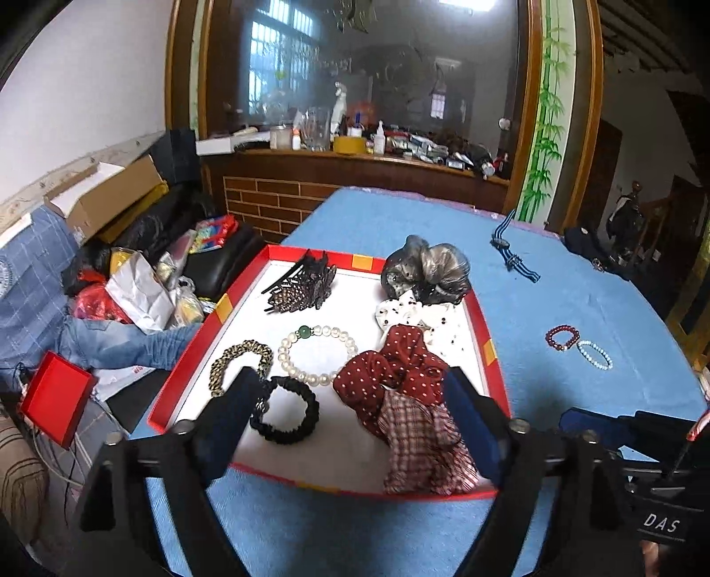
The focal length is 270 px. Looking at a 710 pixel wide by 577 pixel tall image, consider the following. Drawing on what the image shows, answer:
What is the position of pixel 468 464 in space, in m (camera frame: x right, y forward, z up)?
(0.077, 0.145, -0.111)

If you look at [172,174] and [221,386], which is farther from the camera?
[172,174]

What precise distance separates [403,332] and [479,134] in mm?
910

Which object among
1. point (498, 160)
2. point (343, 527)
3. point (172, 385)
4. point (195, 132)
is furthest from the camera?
point (195, 132)

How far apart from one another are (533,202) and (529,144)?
284mm

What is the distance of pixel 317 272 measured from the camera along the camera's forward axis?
28.6 centimetres

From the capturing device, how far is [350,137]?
743mm

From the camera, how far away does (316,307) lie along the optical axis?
0.929ft

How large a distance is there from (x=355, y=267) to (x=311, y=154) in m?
0.624

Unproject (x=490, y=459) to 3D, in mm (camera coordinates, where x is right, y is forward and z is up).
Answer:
(42, 65, -50)

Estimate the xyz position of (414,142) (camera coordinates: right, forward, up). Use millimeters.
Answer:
(214, 816, 535)

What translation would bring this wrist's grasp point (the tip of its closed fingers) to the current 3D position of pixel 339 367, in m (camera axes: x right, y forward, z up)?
(-0.011, 0.095, -0.025)

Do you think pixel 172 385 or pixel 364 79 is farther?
pixel 364 79

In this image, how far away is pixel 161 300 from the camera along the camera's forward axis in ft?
2.095

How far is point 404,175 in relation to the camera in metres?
0.771

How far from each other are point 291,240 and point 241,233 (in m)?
0.587

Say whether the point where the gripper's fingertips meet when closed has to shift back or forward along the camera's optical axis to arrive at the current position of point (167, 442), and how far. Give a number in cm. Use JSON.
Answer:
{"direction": "back", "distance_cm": 7.2}

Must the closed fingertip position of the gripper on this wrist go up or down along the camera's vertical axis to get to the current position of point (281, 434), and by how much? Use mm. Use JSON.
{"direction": "down", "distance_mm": 63}

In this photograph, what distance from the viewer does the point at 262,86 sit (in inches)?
34.30

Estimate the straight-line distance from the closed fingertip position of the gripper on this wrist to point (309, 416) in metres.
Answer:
0.081

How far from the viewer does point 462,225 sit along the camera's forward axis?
0.552 metres

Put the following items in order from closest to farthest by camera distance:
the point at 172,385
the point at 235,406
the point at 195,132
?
1. the point at 235,406
2. the point at 172,385
3. the point at 195,132

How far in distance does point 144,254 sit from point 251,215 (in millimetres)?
479

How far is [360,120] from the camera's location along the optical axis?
808 millimetres

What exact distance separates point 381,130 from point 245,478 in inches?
35.03

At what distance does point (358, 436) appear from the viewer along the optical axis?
0.591ft
